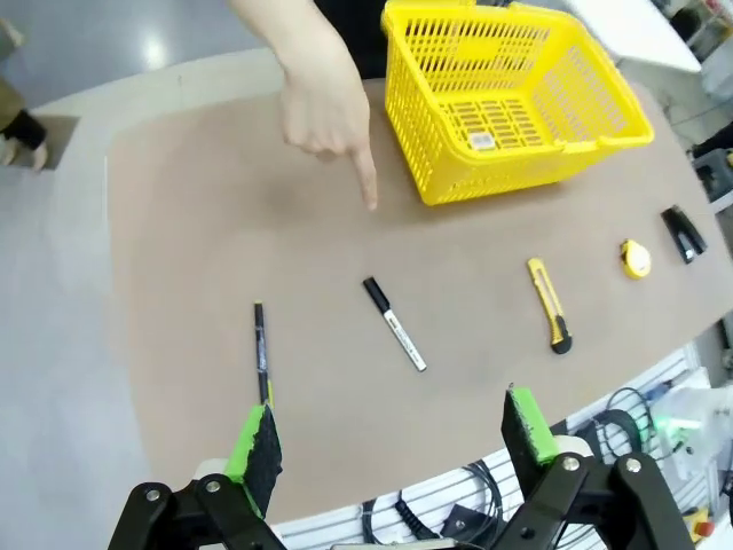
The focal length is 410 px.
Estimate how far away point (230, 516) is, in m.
0.087
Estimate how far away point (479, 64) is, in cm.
58.3
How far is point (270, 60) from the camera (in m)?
1.660
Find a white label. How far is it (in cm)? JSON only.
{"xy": [482, 140], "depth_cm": 62.3}
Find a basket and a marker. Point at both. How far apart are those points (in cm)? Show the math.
Basket: at (507, 100), depth ≈ 66.1 cm
Marker: at (380, 300), depth ≈ 52.1 cm
Offset across the image ≈ 41.8 cm
Depth offset = 66.1 - 52.1 = 14.0 cm
Distance = √(offset across the image² + depth offset²) = √(41.8² + 14.0²) = 44.1 cm
